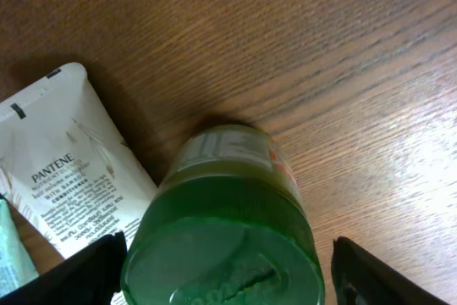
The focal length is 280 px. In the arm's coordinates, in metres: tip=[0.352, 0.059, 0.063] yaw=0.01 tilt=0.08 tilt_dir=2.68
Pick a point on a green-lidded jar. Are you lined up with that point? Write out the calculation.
Green-lidded jar: pixel (221, 251)
Going straight down, the gripper lands at: (221, 252)
Error right in the image: about 0.000 m
Error up in the image: about 0.013 m
Image right, in the arm's axes = (cos(yaw), sin(yaw)) = (cos(0.01), sin(0.01)) = (1.000, 0.010)
Image up, in the arm's axes = (-sin(yaw), cos(yaw)) = (-0.010, 1.000)
Move = error right * image right + error up * image up = 0.000 * (1.000, 0.010) + 0.013 * (-0.010, 1.000) = (0.000, 0.013) m
Target = tip + move = (0.352, 0.059) + (0.000, 0.013) = (0.352, 0.072) m
Length of the move = sqrt(0.000^2 + 0.013^2) = 0.013 m
Lined up (within 0.02 m)? 0.013 < 0.02, so yes
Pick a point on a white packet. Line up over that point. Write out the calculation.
White packet: pixel (44, 147)
Going straight down, the gripper lands at: (221, 252)
Error right in the image: about -0.093 m
Error up in the image: about 0.018 m
Image right, in the arm's axes = (cos(yaw), sin(yaw)) = (cos(0.01), sin(0.01)) = (1.000, 0.010)
Image up, in the arm's axes = (-sin(yaw), cos(yaw)) = (-0.010, 1.000)
Move = error right * image right + error up * image up = -0.093 * (1.000, 0.010) + 0.018 * (-0.010, 1.000) = (-0.093, 0.017) m
Target = tip + move = (0.352, 0.059) + (-0.093, 0.017) = (0.259, 0.076) m
Length of the move = sqrt((-0.093)^2 + 0.017^2) = 0.095 m
Lined up before moving (within 0.02 m)? 0.095 >= 0.02, so no
